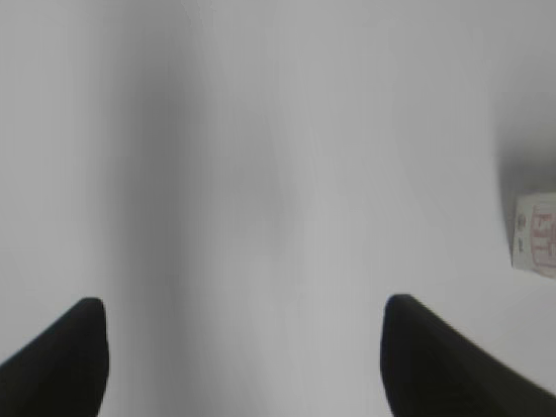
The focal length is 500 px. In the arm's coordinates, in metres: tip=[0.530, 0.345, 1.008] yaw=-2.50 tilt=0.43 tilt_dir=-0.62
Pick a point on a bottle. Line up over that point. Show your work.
Bottle: at (535, 232)
Where the gripper would land: (282, 251)
Gap right in the picture ~ 0.154 m
Gap up in the picture ~ 0.017 m
Picture right, in the arm's axes = (cos(yaw), sin(yaw)) = (cos(-2.50), sin(-2.50)) = (-0.801, -0.598)
Picture up, in the arm's axes = (-sin(yaw), cos(yaw)) = (0.598, -0.801)
Move = gap right * picture right + gap up * picture up = 0.154 * (-0.801, -0.598) + 0.017 * (0.598, -0.801) = (-0.113, -0.106) m
Target = tip + move = (0.530, 0.345) + (-0.113, -0.106) = (0.417, 0.239) m
Distance to move = sqrt((-0.113)**2 + (-0.106)**2) = 0.155 m
Lined up before the move (within 0.02 m)? 0.155 >= 0.02, so no
